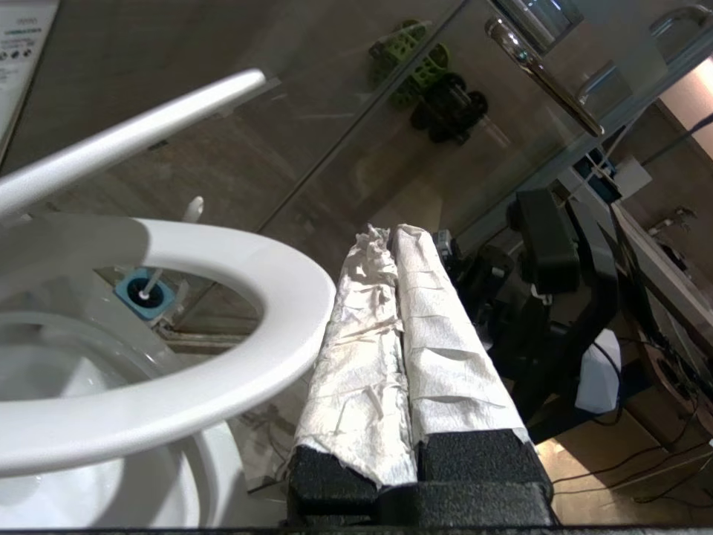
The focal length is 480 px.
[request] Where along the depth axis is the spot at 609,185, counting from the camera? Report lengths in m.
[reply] Somewhere near 1.281 meters.
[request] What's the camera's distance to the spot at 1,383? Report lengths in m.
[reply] The spot at 1,383 sits about 0.634 meters away.
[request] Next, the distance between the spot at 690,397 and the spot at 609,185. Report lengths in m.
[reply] It comes to 0.624 meters.
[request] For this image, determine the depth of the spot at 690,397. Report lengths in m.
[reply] Close to 0.845 meters.
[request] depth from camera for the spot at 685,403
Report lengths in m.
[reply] Approximately 0.820 meters.
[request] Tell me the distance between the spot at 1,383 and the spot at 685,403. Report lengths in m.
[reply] Best guess: 1.049 meters.
